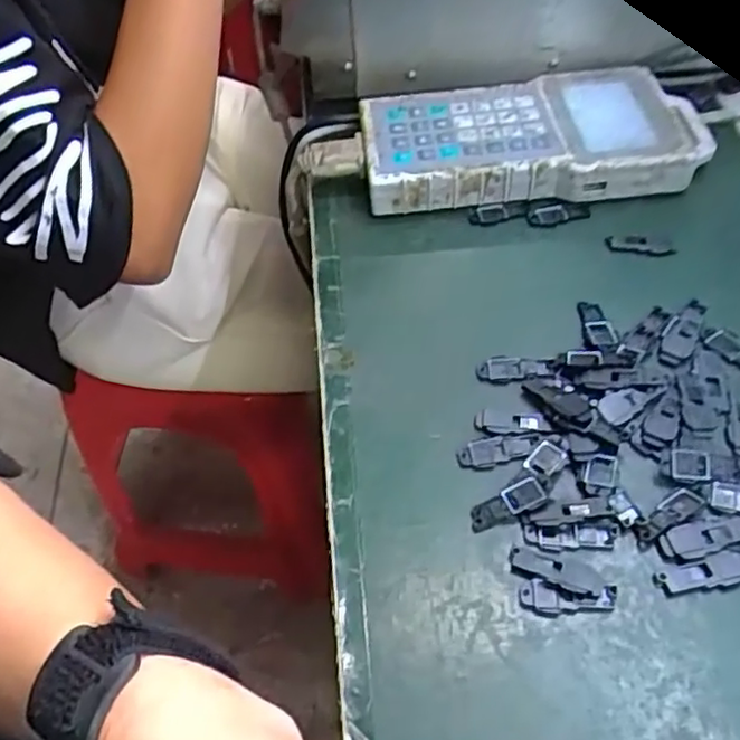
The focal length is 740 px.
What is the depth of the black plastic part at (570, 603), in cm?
31.7
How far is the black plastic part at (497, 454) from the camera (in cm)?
36.5
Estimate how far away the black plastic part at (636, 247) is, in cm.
44.8
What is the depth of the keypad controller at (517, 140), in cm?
49.9
